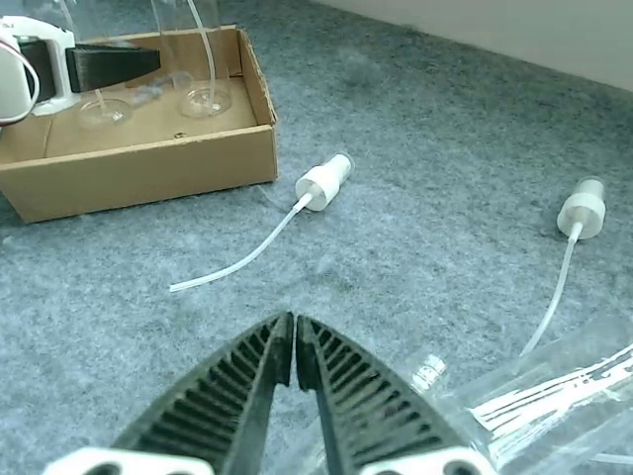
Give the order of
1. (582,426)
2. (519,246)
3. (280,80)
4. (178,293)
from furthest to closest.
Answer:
(280,80) > (519,246) > (178,293) > (582,426)

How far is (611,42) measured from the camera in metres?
0.363

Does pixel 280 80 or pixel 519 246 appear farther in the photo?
pixel 280 80

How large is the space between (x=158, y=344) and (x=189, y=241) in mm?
65

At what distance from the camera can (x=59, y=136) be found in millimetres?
318

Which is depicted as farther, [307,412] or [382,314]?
[382,314]

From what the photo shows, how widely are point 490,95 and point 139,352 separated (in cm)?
32.0

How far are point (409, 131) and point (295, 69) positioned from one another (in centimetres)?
12.8

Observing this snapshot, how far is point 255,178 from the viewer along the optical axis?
28.1 cm

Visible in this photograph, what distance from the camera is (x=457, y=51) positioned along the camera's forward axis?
1.370ft

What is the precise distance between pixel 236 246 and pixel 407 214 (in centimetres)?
10.5

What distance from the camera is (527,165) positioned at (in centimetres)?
30.6

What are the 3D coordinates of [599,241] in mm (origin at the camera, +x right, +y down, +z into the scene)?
(158, 2, 260)

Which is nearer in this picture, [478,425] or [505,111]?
[478,425]

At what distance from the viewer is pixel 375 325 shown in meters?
0.221

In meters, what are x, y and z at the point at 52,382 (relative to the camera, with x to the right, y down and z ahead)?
(-0.122, 0.064, 0.198)

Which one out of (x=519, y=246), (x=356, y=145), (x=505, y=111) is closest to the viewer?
(x=519, y=246)

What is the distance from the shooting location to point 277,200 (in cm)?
28.0

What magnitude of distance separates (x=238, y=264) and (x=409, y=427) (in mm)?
174

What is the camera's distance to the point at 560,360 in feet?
0.686

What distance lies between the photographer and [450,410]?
0.193m

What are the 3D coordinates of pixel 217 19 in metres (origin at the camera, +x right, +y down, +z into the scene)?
(-0.075, -0.148, 0.303)

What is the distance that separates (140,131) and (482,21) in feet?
1.036
